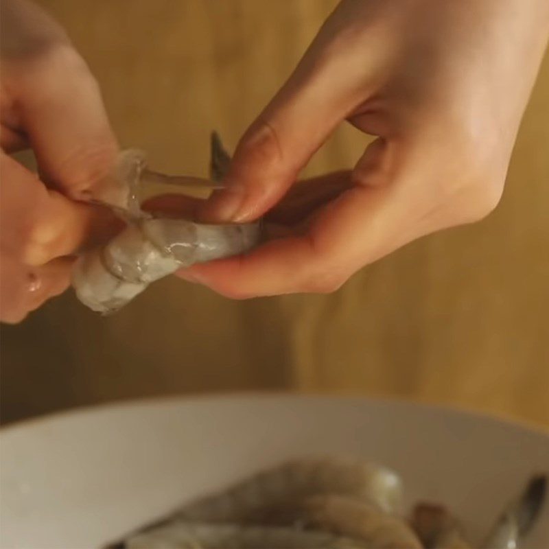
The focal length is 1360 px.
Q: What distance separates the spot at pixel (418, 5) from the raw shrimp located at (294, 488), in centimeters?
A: 20.0 cm
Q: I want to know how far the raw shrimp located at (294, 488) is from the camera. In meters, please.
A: 0.459 m
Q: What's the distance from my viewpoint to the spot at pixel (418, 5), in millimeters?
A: 312 mm
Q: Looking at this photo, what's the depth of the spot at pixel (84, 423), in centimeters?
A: 44.7 cm
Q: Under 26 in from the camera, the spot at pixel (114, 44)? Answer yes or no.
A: yes
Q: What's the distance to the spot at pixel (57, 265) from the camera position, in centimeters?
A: 35.4 cm
